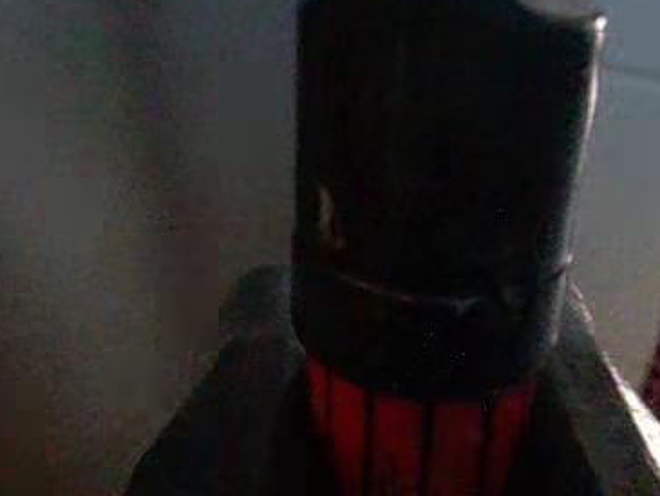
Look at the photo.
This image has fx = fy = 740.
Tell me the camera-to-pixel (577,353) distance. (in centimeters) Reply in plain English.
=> About 7 centimeters.
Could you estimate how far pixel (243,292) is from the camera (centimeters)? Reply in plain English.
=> Estimated at 9 centimeters.
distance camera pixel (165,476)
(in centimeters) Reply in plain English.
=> It's roughly 6 centimeters from the lens.
